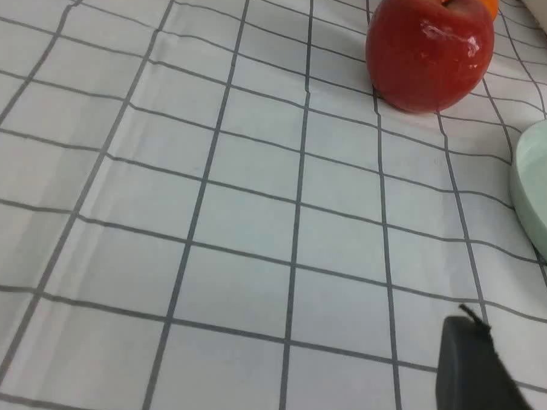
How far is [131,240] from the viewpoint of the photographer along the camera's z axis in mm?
229

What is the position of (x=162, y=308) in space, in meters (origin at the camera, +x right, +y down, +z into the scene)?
(-0.042, 0.040, 0.211)

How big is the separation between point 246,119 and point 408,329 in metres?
0.144

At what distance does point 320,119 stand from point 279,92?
1.18 inches

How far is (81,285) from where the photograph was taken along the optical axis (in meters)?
0.209

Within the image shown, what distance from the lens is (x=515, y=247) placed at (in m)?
0.295

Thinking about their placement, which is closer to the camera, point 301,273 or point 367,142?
point 301,273

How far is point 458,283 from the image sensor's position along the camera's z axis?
0.868ft

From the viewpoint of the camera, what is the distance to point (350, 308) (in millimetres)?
236

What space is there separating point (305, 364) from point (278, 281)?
0.039 m

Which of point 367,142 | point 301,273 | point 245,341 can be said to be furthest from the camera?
point 367,142

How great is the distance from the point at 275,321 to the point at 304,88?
171 millimetres

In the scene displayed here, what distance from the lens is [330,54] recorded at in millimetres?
377

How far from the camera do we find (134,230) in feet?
0.766

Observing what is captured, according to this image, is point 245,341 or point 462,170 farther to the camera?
point 462,170

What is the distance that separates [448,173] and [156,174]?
6.79 inches

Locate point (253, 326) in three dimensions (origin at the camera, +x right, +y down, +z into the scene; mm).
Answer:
(-8, 48, 217)

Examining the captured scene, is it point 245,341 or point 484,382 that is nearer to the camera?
point 484,382

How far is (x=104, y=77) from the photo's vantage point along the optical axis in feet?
0.973

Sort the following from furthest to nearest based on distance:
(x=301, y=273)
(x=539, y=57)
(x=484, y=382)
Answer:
(x=539, y=57)
(x=301, y=273)
(x=484, y=382)

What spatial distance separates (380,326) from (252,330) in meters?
0.058

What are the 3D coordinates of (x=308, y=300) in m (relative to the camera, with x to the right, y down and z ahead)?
(0.015, 0.041, 0.233)

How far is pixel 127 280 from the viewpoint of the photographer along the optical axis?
216 mm
